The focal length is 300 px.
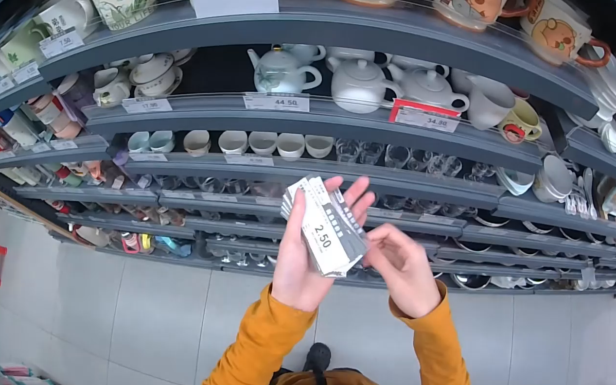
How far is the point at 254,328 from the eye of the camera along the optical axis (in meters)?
0.31

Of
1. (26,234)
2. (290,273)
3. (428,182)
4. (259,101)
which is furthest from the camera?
(26,234)

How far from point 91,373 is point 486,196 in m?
2.20

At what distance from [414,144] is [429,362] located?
16.06 inches

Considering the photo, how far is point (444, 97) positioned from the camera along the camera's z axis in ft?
1.39

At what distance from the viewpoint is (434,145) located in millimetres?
568

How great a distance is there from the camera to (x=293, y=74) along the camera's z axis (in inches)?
16.51

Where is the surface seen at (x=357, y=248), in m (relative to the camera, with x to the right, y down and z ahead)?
(0.049, 0.055, 0.293)

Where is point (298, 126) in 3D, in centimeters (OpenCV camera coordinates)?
(-1.9, -13.2, 58.5)

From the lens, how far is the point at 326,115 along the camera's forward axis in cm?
46.4

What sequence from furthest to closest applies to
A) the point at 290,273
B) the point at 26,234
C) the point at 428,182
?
the point at 26,234
the point at 428,182
the point at 290,273

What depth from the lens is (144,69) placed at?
1.394 ft

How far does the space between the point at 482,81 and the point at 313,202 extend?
0.35m

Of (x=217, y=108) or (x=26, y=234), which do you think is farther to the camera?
(x=26, y=234)

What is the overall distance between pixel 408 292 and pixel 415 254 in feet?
0.14

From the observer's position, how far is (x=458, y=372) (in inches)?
11.76

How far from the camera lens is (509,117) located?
1.335 feet

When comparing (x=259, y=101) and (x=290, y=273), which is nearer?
(x=290, y=273)

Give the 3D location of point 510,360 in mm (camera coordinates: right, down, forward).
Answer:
(1249, 952, 1275)

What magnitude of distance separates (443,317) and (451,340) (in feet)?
0.12

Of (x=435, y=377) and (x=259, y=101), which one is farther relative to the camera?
(x=259, y=101)

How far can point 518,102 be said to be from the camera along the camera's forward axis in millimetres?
389

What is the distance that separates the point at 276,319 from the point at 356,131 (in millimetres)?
411
